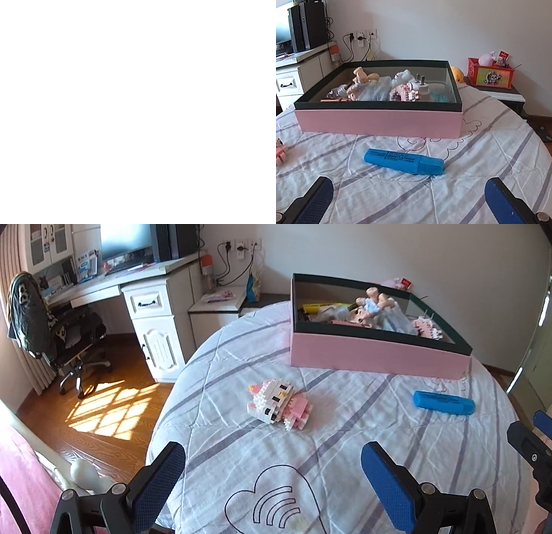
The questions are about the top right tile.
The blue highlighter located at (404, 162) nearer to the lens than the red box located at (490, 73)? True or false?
True
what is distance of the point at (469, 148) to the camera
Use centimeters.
Roughly 24.6 cm.
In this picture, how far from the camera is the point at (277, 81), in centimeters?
Somewhere near 99.1 cm.
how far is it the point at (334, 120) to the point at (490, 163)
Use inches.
My estimate is 9.5 in.
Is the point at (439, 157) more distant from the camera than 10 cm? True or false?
True
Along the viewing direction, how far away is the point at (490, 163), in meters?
I'd say 0.217 m.
